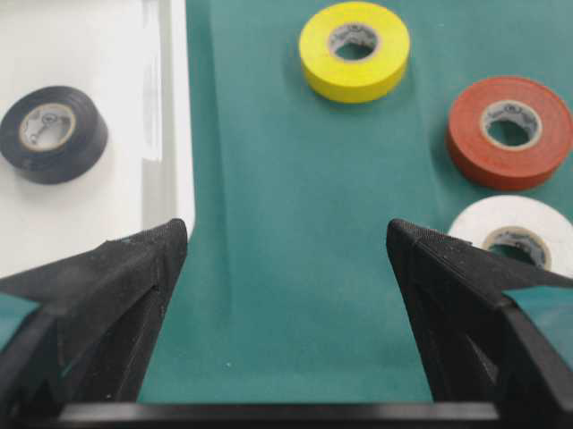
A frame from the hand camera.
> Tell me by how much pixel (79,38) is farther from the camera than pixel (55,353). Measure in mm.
345
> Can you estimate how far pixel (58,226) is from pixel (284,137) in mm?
157
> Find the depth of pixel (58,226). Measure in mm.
365
